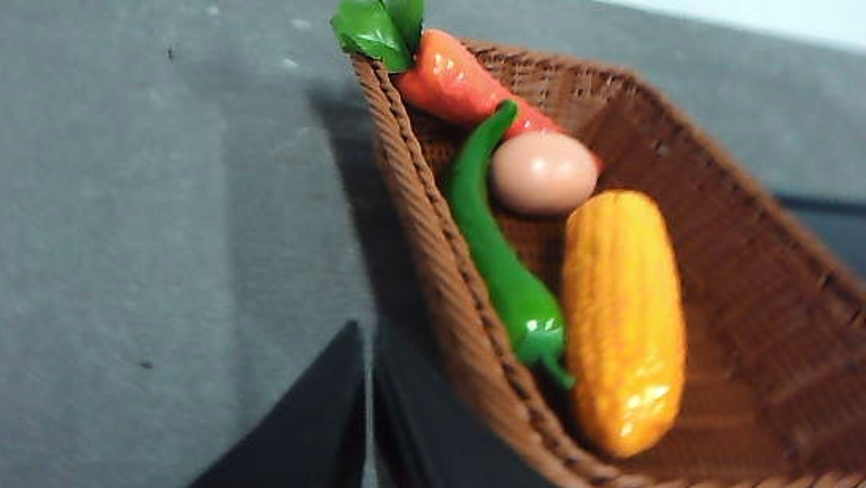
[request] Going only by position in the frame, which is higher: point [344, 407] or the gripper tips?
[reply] The gripper tips
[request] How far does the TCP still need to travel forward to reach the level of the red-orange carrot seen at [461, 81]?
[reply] About 269 mm
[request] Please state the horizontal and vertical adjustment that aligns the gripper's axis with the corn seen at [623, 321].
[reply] 93 mm right, 77 mm down
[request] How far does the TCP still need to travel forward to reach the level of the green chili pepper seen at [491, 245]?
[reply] About 164 mm
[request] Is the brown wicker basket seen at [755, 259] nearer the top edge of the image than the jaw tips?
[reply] Yes
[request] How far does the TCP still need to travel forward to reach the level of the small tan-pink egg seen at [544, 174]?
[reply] About 237 mm
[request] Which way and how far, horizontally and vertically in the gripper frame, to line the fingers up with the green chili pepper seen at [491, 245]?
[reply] 50 mm right, 65 mm down
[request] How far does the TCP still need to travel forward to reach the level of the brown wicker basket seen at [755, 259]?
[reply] About 201 mm
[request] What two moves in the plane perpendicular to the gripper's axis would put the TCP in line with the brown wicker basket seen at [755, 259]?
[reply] 181 mm right, 91 mm down
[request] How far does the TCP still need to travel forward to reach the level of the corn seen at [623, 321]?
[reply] About 125 mm
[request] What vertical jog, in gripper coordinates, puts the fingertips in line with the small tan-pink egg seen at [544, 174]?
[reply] 61 mm down
